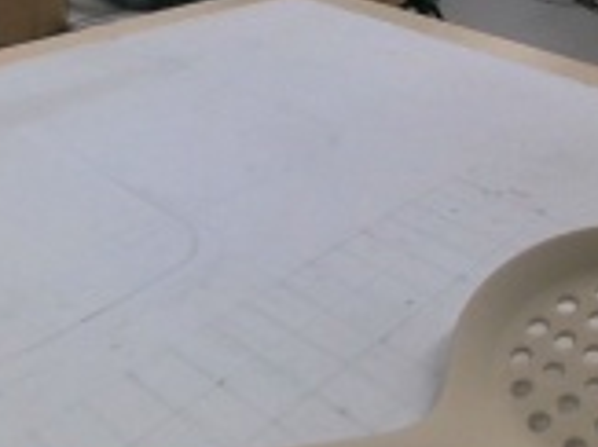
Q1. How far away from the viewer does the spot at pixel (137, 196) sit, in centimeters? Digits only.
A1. 36.2

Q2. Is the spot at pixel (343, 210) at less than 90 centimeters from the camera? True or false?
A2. True.

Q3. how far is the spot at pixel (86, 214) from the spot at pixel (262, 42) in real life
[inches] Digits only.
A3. 10.2

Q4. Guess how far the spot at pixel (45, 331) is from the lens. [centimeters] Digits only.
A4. 27.4

